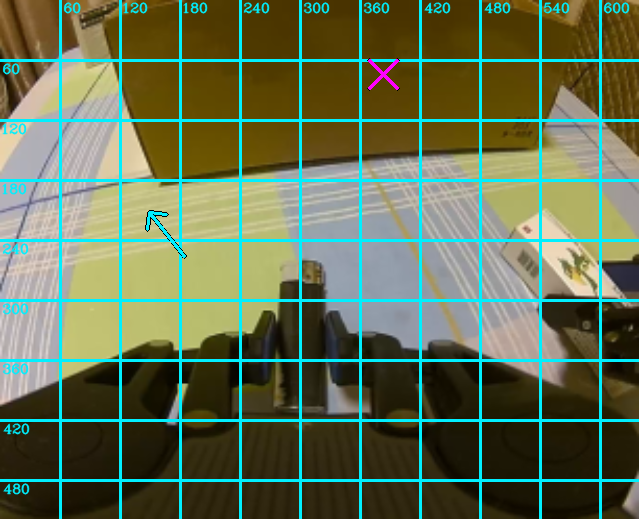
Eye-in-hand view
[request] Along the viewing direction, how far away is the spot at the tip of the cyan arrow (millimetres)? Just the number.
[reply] 221
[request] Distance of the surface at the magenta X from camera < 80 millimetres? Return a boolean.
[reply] false
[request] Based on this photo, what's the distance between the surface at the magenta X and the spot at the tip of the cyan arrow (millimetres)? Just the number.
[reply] 182
